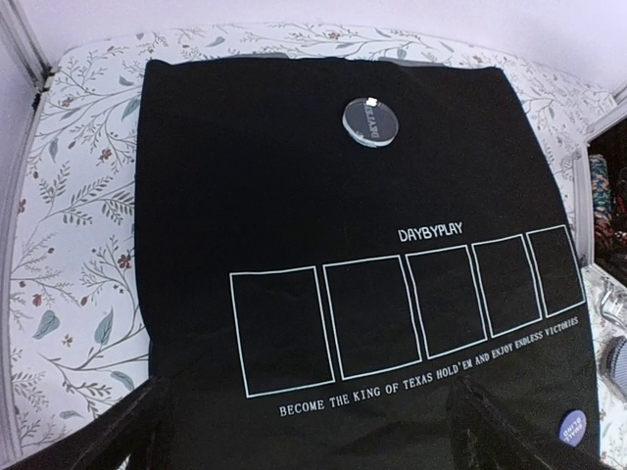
Depth to point column 335, row 331, please. Roughly is fine. Tell me briefly. It's about 26 cm away.
Can you tell how far point column 391, row 404 is from the camera? Roughly is fine. Tell me briefly. Somewhere near 24 cm.
Does point column 451, row 303 fall at a range of less than 50 cm from the camera? yes
What's the depth to point column 106, row 290? Roughly is fine. Tell me briefly. Around 24 cm.
What depth does the camera see point column 233, row 202 at? Roughly is fine. Tell me briefly. Roughly 28 cm from the viewpoint.
